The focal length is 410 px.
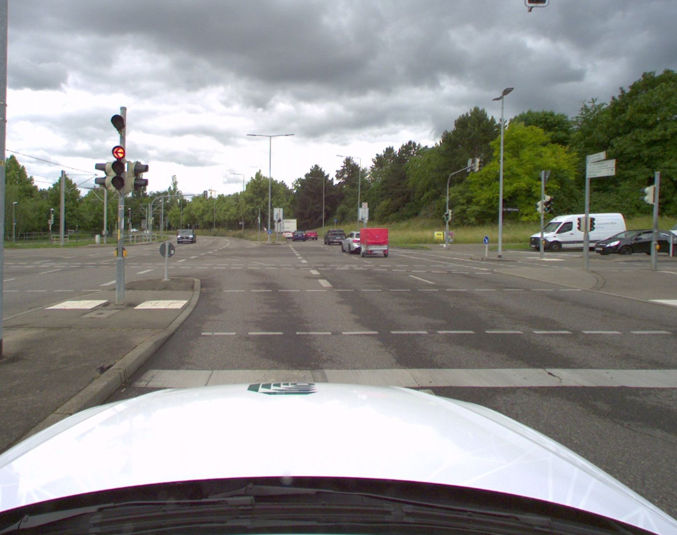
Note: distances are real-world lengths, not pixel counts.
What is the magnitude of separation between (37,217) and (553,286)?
67488mm

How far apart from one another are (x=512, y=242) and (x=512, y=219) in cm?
1297

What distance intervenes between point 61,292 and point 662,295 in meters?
13.9

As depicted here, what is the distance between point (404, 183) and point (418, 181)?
10.7ft

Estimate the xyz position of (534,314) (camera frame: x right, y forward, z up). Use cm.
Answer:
(329, 786, -76)

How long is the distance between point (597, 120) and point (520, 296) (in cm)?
5929

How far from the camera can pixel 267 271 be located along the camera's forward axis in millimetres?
14600

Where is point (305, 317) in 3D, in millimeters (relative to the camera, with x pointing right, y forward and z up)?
(-628, 7215, -837)

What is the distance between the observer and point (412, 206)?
232 feet

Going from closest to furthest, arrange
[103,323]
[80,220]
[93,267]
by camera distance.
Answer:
1. [103,323]
2. [93,267]
3. [80,220]

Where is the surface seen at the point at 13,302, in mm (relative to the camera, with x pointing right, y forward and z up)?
(-6920, 7885, -766)

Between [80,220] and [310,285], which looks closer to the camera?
[310,285]

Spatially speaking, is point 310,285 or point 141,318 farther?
point 310,285

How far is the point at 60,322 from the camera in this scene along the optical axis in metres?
6.15

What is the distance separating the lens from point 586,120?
56343 mm

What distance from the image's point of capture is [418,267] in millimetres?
16882

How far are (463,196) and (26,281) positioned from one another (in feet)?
154

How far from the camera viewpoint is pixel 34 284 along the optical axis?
34.3 ft

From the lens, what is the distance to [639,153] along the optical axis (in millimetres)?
47626

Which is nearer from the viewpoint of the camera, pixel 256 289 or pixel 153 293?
pixel 153 293

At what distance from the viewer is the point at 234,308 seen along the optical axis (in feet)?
25.7

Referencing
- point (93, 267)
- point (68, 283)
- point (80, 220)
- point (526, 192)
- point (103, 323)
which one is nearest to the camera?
point (103, 323)

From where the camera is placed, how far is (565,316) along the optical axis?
776 centimetres
